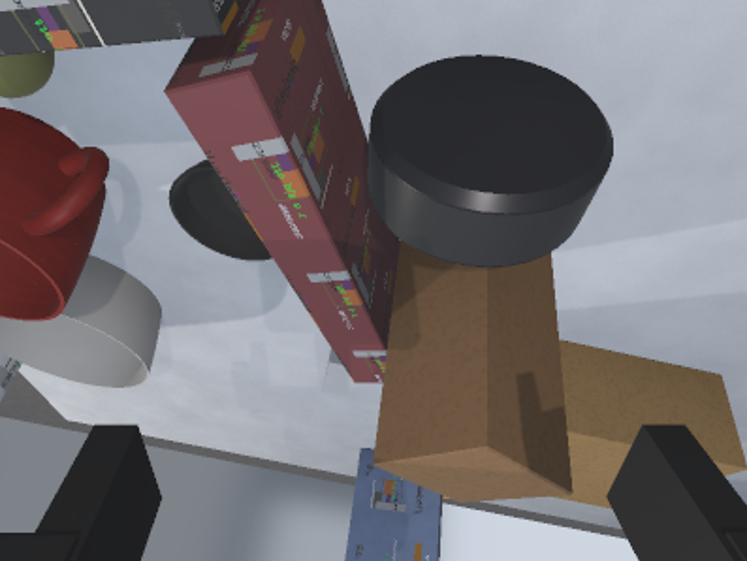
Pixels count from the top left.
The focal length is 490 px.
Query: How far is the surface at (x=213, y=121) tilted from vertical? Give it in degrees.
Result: ~90 degrees
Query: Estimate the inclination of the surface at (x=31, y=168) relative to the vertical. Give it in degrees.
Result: ~8 degrees
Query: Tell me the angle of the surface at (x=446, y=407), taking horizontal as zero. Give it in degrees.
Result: ~90 degrees
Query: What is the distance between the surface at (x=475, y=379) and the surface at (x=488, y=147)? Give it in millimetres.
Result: ~79 mm
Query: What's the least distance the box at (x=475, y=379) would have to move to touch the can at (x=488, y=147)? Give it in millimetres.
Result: ~13 mm
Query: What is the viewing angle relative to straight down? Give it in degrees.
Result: ~53 degrees
